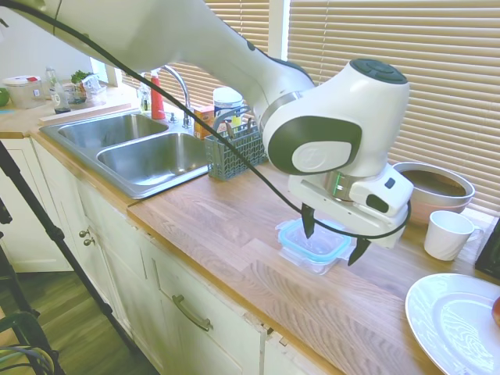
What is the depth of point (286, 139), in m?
0.335
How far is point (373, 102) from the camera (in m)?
0.331
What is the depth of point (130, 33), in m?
0.233
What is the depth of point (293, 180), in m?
0.521
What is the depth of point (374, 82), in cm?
32.1
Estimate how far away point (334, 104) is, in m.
0.332
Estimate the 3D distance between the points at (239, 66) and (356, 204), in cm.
25.6
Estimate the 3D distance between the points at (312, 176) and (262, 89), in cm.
16.1
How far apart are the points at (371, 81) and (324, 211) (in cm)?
23.8
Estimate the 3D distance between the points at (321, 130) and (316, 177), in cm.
16.1
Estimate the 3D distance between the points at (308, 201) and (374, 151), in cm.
17.2
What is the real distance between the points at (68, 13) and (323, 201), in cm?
40.1
